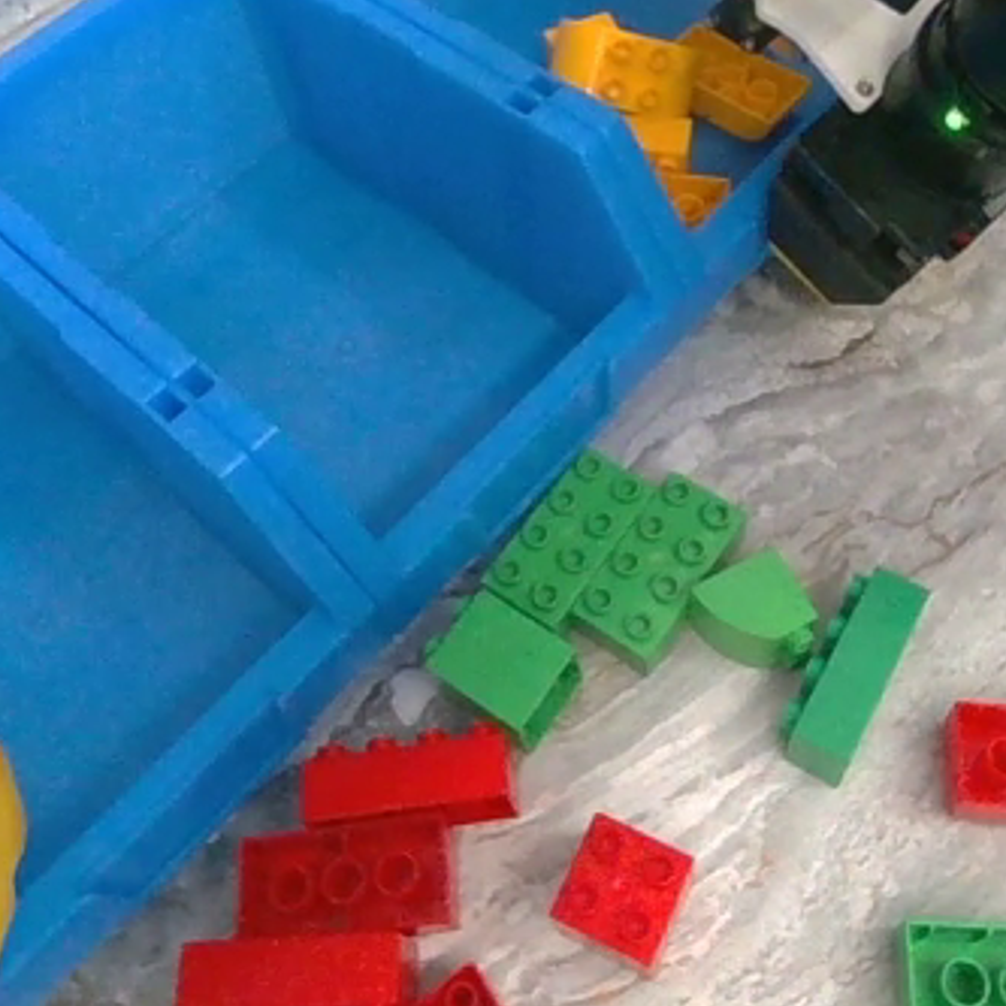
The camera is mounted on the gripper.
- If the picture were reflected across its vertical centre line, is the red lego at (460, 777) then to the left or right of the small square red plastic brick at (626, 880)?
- Right
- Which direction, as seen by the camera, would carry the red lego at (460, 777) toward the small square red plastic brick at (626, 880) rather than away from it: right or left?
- Right
